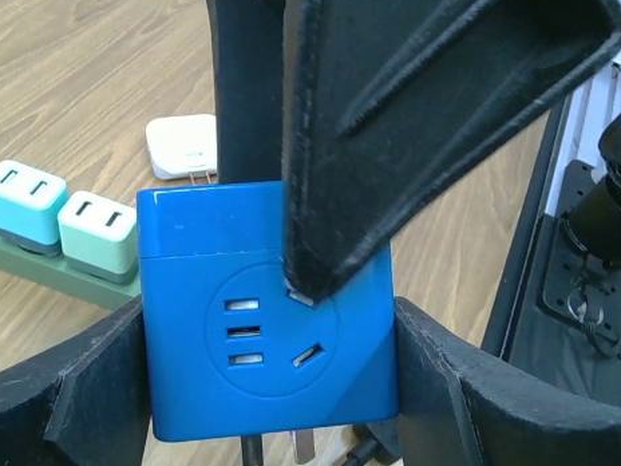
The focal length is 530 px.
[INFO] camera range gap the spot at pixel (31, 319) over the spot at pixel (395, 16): 8.8 inches
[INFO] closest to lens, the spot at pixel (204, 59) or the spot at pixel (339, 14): The spot at pixel (339, 14)
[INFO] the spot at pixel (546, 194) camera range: 19.8 inches
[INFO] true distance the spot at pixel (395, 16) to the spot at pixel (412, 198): 1.4 inches
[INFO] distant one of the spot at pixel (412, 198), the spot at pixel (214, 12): The spot at pixel (214, 12)
